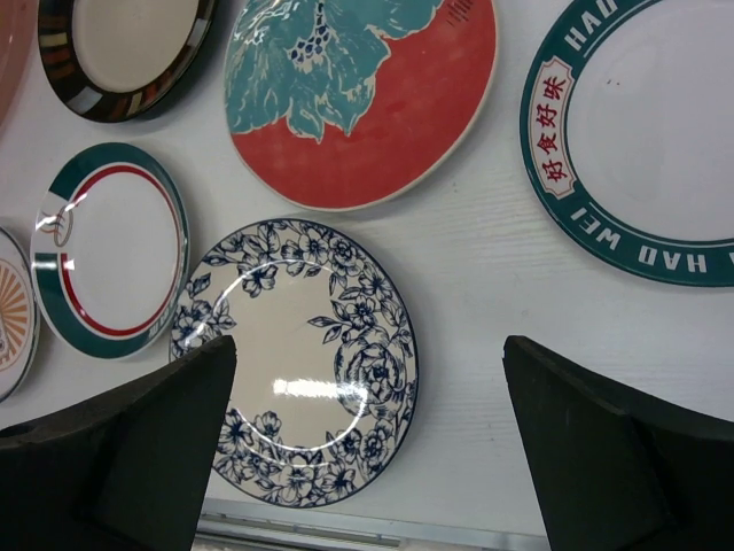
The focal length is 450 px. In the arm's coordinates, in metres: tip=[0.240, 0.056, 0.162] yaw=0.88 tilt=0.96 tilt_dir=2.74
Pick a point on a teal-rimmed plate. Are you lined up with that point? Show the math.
Teal-rimmed plate: pixel (110, 235)
Spot straight below the gripper: (463, 325)
Offset right in the image ≈ -0.336 m
Offset up in the image ≈ 0.082 m
Image right, in the arm's axes = (cos(yaw), sin(yaw)) = (cos(0.88), sin(0.88)) = (0.637, 0.771)
Image up, in the arm's axes = (-sin(yaw), cos(yaw)) = (-0.771, 0.637)
Move = offset right × image right + offset up × image up = -0.336 × (0.637, 0.771) + 0.082 × (-0.771, 0.637) = (-0.277, -0.207) m
New position = tip + move = (0.240, 0.056) + (-0.277, -0.207) = (-0.037, -0.151) m
Length of the move = √((-0.277)² + (-0.207)²) = 0.346 m
Lined up (within 0.02 m)? 0.346 ≥ 0.02, so no
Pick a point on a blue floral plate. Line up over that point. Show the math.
Blue floral plate: pixel (319, 416)
Spot straight below the gripper: (463, 325)
Offset right in the image ≈ -0.110 m
Offset up in the image ≈ -0.070 m
Image right, in the arm's axes = (cos(yaw), sin(yaw)) = (cos(0.88), sin(0.88)) = (0.637, 0.771)
Image up, in the arm's axes = (-sin(yaw), cos(yaw)) = (-0.771, 0.637)
Move = offset right × image right + offset up × image up = -0.110 × (0.637, 0.771) + (-0.070) × (-0.771, 0.637) = (-0.016, -0.129) m
New position = tip + move = (0.240, 0.056) + (-0.016, -0.129) = (0.224, -0.073) m
Length of the move = √((-0.016)² + (-0.129)²) = 0.130 m
Lined up to begin with (within 0.02 m)? 0.130 ≥ 0.02, so no
